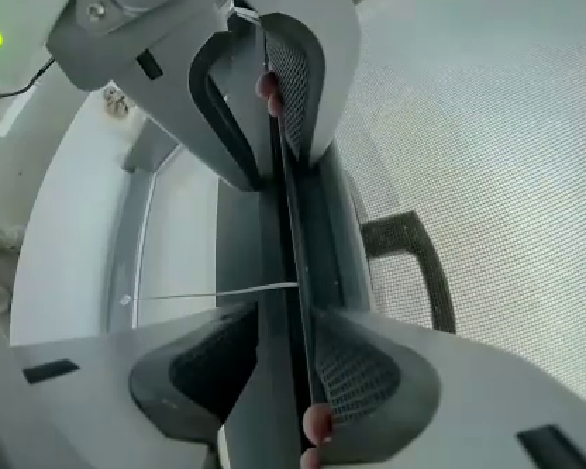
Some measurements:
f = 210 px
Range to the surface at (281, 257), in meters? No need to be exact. Approximately 0.12 m.
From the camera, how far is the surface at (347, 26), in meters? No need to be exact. It's roughly 0.06 m from the lens.
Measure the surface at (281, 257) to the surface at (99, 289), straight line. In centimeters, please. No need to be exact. About 68 cm.
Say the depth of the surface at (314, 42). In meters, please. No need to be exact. 0.06 m from the camera.
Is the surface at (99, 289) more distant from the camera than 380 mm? Yes
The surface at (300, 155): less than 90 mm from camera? No
